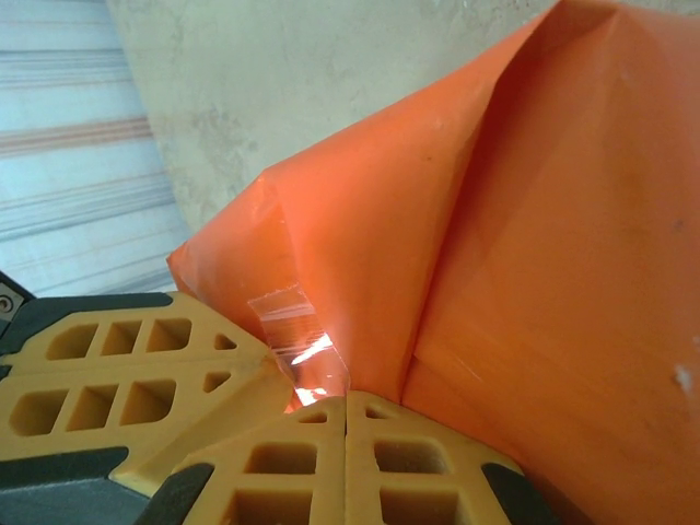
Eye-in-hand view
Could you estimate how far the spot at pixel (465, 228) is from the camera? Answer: 6.2 cm
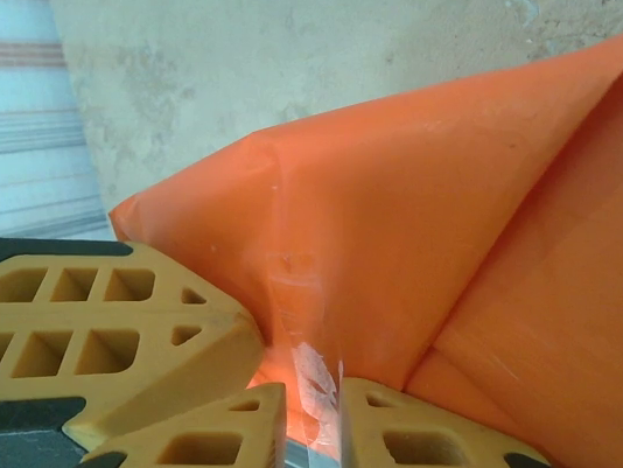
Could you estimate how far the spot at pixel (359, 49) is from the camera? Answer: 25.3 cm
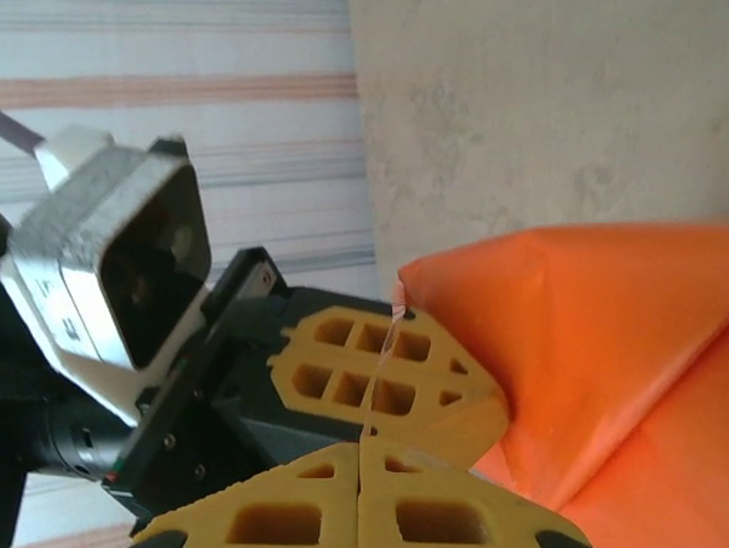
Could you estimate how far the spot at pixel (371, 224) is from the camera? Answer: 74.8 cm
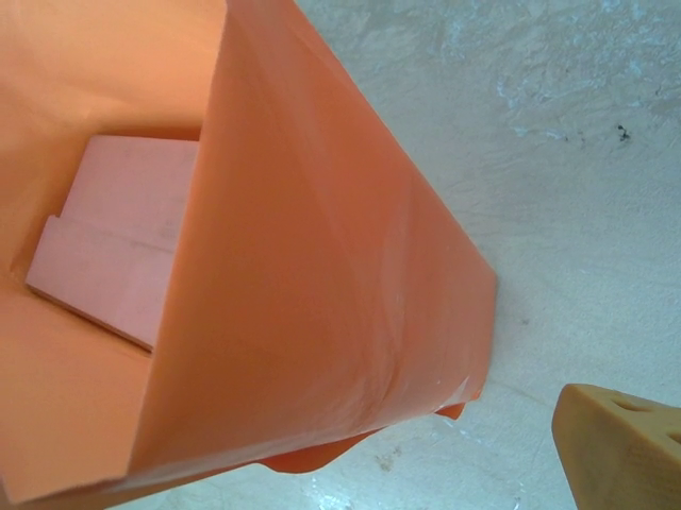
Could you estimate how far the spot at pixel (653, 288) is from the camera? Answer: 19.2 cm
